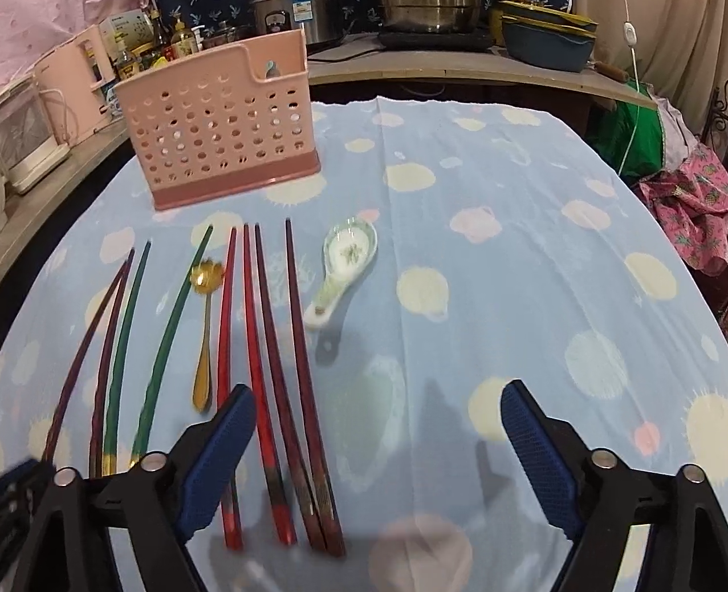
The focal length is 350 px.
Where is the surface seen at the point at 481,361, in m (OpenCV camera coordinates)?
(0.065, 0.037, 0.187)

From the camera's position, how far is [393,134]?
1.270ft

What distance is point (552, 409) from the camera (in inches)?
6.37

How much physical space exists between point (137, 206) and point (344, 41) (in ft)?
2.889

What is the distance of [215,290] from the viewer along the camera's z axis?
9.51 inches

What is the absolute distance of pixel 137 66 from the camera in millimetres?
725

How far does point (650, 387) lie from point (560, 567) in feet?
0.396

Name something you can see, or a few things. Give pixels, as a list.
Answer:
- red chopsticks [259, 397]

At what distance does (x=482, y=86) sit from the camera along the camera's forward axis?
648 millimetres

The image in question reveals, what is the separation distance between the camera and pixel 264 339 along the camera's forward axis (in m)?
0.210

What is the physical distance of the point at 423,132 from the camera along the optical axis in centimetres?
38.9

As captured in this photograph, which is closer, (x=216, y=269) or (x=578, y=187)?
(x=216, y=269)

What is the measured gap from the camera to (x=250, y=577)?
12.0 cm

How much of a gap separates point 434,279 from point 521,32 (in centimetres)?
70.6

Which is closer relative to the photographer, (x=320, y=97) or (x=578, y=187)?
(x=578, y=187)

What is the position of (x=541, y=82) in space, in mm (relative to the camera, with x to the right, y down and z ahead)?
(339, -415, 530)

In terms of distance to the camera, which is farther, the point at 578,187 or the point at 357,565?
the point at 578,187

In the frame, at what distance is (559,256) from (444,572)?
221mm
